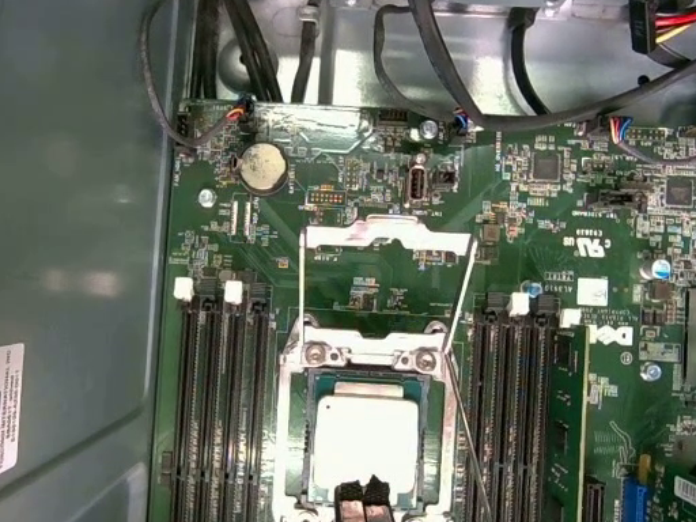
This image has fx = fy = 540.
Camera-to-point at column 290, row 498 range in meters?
0.223 m.
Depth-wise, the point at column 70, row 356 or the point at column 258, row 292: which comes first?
The point at column 70, row 356.
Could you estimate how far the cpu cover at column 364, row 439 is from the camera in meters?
0.220 m.
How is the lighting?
The scene is brightly lit, with glare on the shiny metal surfaces.
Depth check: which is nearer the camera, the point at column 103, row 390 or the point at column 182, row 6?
The point at column 103, row 390.
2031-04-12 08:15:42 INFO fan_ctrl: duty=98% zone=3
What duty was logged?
98%
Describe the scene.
A green circuit board sits inside a metal computer case, with a processor in an open socket and long dark memory slots on either side. Black cables run across the top, and a round coin battery is at the upper left. Dark gripper tips reach in from the bottom edge, over the processor.
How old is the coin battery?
Can't tell from the photo.
